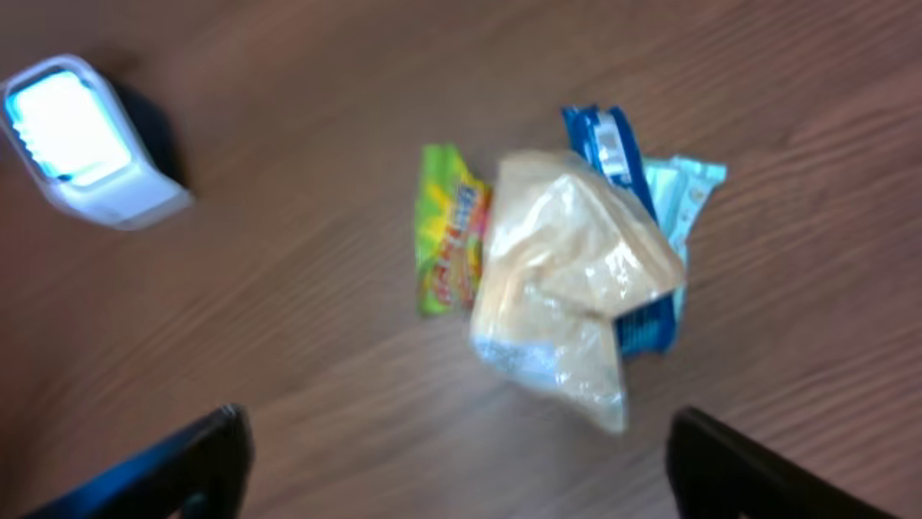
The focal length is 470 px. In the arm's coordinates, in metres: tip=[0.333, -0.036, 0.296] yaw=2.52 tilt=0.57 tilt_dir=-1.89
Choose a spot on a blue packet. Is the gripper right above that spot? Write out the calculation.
Blue packet: at (602, 142)
Going straight down, the gripper lands at: (520, 347)
Offset right in the image ≈ 0.058 m
Offset up in the image ≈ 0.141 m
Image right, in the arm's axes = (cos(yaw), sin(yaw)) = (cos(2.52), sin(2.52)) = (-0.813, 0.582)
Image up, in the arm's axes = (-sin(yaw), cos(yaw)) = (-0.582, -0.813)
Move = offset right · image right + offset up · image up = 0.058 · (-0.813, 0.582) + 0.141 · (-0.582, -0.813) = (-0.129, -0.081) m
New position = tip + move = (0.333, -0.036) + (-0.129, -0.081) = (0.204, -0.117) m
Length of the move = √((-0.129)² + (-0.081)²) = 0.152 m
Lined up (within 0.02 m)? 0.152 ≥ 0.02, so no
